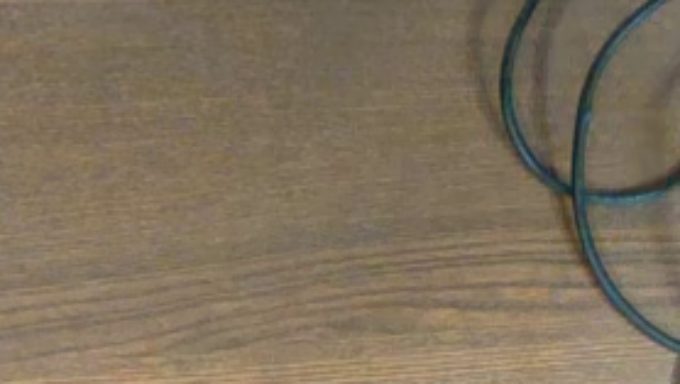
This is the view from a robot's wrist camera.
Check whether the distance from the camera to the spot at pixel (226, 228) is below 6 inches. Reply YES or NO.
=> NO
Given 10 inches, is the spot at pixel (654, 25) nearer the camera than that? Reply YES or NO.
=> NO
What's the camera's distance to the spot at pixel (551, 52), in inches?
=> approximately 16.1 inches
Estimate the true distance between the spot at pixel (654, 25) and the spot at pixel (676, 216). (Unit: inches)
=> approximately 4.0 inches
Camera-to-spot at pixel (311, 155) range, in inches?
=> approximately 14.9 inches
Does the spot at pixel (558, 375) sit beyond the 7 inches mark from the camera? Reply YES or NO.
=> YES
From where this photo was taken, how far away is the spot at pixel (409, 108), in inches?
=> approximately 15.4 inches
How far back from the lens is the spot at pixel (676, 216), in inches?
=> approximately 15.6 inches
